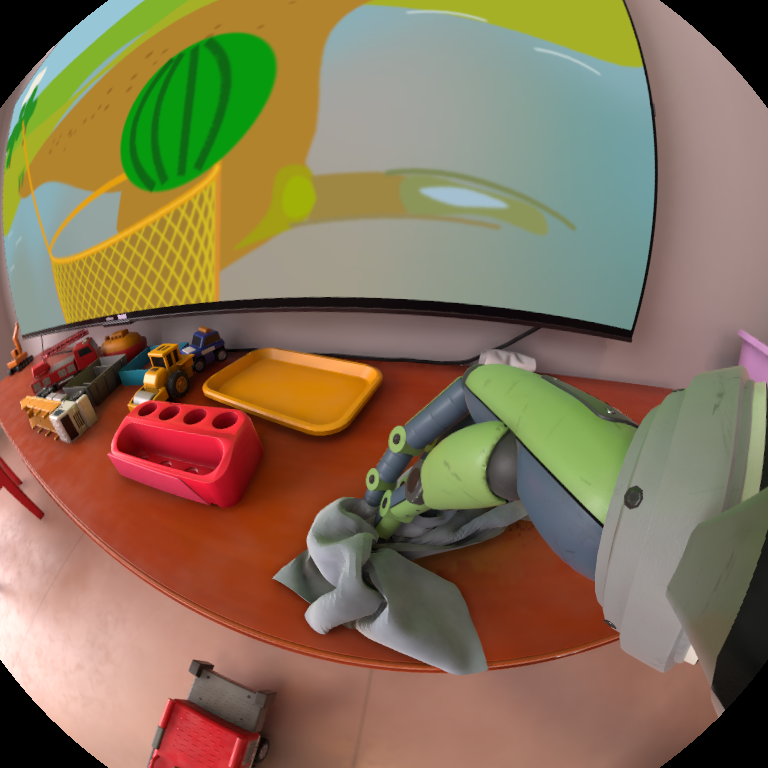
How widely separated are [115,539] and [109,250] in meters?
0.413

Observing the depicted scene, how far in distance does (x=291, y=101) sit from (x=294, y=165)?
0.262 feet

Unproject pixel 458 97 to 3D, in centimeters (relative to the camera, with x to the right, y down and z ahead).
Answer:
(7.1, -27.4, 16.7)

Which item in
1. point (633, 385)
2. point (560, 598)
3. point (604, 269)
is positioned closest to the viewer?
point (560, 598)

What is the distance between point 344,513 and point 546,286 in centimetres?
28.5

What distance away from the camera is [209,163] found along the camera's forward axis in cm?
21.0

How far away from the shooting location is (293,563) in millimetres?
143

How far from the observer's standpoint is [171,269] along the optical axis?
0.277 m

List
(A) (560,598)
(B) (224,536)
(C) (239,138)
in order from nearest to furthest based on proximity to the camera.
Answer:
(A) (560,598) → (B) (224,536) → (C) (239,138)

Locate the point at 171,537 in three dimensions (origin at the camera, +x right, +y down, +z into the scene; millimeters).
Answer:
(-158, 114, 149)

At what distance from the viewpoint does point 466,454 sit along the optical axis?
8.2 centimetres

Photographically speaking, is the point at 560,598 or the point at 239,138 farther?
the point at 239,138

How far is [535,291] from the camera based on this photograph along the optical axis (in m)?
0.262

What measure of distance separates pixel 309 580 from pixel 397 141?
358mm

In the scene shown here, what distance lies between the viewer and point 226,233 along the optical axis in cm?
25.5

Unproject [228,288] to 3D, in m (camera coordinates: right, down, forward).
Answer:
(-0.184, -0.113, 0.289)

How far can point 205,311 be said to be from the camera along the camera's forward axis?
0.305 m

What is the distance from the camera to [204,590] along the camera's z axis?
12.2 centimetres

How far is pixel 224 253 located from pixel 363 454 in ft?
0.881

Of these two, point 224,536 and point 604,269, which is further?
point 604,269

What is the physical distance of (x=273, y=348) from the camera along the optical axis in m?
0.397

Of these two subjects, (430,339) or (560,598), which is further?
(430,339)

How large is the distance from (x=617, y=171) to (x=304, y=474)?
447 millimetres
